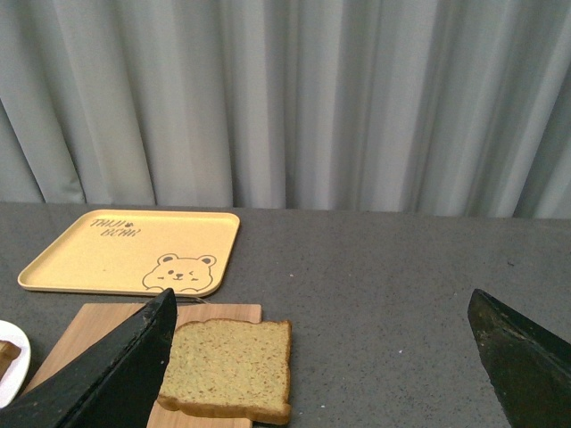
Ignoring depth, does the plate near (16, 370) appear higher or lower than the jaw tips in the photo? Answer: Lower
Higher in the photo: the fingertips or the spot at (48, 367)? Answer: The fingertips
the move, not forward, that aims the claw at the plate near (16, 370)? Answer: Left by 302 millimeters, down by 266 millimeters
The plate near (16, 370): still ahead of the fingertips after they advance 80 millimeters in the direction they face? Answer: Yes
